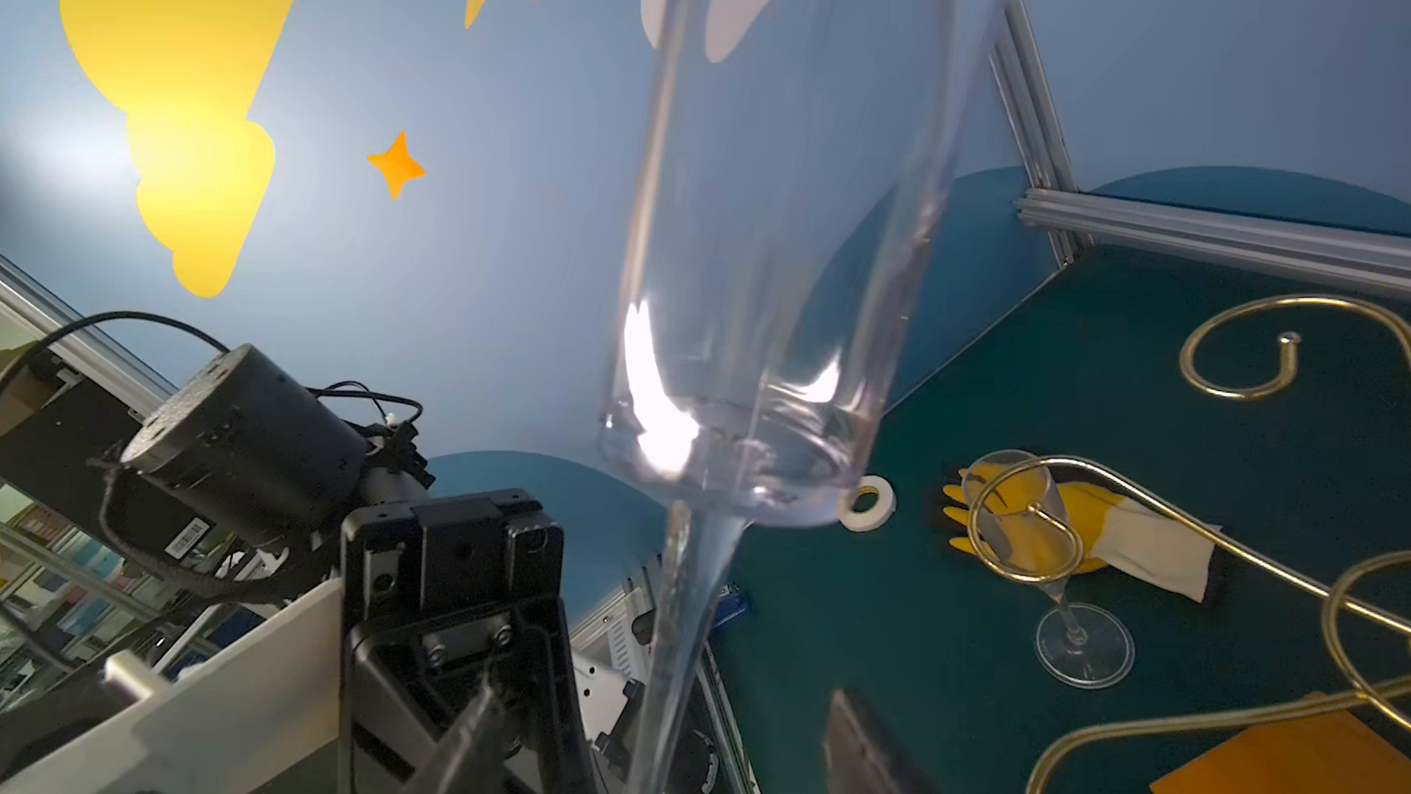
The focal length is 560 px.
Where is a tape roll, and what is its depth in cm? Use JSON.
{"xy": [889, 505], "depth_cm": 68.9}
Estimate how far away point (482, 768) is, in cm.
7.9
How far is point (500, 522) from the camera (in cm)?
19.1
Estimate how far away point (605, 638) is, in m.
0.84
